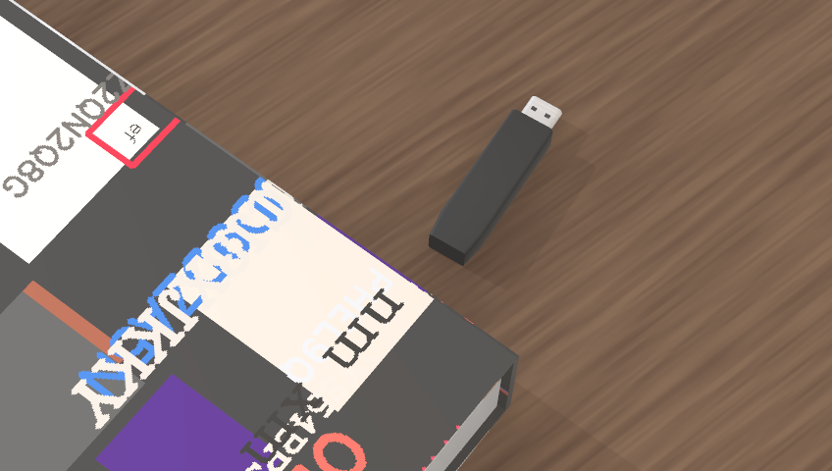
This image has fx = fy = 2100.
The difference in camera distance, the spot at pixel (284, 85) minus the spot at pixel (420, 406), is 67 millimetres.
Depth-wise, of the spot at pixel (727, 140) and the spot at pixel (313, 448), the nearer is the spot at pixel (313, 448).
The plug at (494, 181) appears at a camera distance of 480 millimetres.
Along the camera's viewing axis, the spot at pixel (505, 137) is 486 millimetres out.
The spot at pixel (745, 253) sits 482 millimetres from the camera.
Relative to the camera, the spot at pixel (68, 132) sits at a depth of 460 millimetres.
